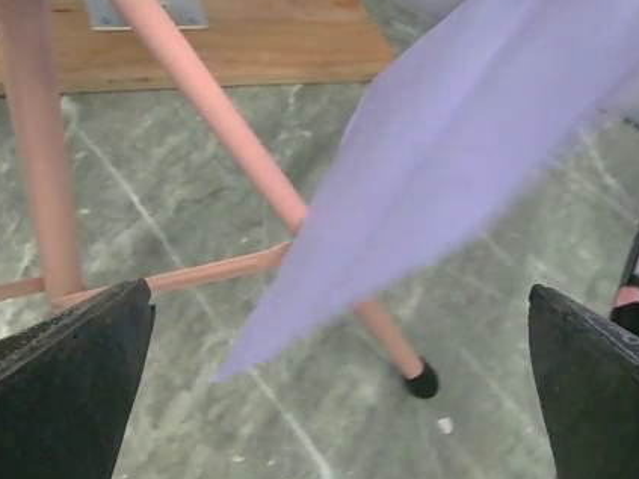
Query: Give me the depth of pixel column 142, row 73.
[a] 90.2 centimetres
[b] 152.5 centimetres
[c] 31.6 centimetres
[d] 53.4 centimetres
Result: d
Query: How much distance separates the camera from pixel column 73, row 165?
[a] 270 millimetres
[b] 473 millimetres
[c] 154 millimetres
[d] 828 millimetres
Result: b
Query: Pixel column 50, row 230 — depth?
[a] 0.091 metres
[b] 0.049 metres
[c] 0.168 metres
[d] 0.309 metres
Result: d
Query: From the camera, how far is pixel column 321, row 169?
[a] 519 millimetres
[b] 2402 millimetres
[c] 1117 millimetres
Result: a
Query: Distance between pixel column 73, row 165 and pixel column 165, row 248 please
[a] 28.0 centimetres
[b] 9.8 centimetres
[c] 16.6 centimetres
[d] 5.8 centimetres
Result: b
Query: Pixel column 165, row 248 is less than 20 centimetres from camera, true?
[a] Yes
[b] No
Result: b
